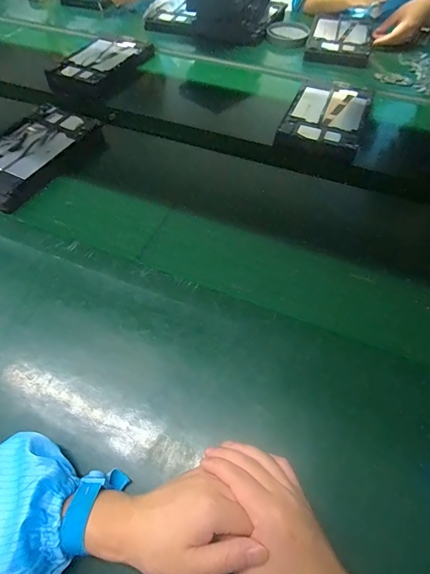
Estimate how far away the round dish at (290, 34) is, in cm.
86.4
